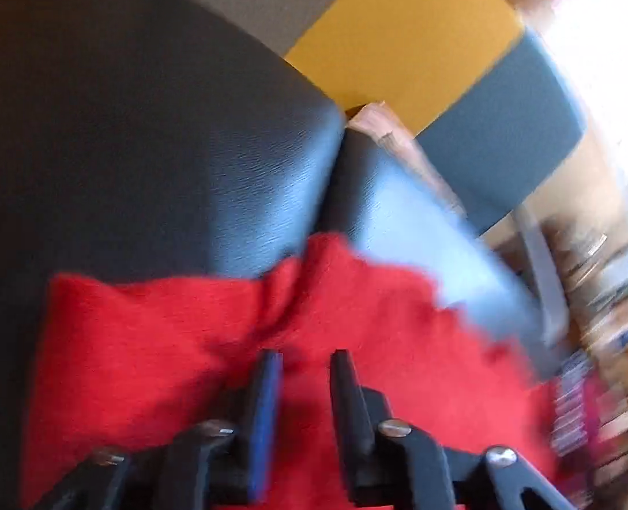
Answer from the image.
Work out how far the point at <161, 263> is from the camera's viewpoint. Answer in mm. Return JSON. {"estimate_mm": 145}
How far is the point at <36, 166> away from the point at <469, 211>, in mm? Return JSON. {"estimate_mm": 958}
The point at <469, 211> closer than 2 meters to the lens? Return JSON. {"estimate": true}
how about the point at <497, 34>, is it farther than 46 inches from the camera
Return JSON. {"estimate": false}
